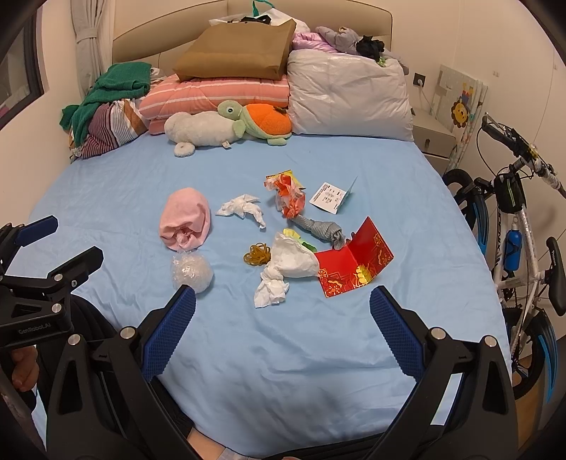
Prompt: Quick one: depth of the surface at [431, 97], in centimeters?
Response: 106.1 centimeters from the camera.

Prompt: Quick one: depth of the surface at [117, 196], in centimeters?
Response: 51.2 centimeters from the camera.

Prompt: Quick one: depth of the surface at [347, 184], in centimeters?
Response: 53.5 centimeters from the camera.

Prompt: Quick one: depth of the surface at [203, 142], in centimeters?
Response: 62.8 centimeters from the camera.

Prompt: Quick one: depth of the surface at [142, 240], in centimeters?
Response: 41.1 centimeters from the camera.

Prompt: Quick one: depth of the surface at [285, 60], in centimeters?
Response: 61.1 centimeters from the camera.

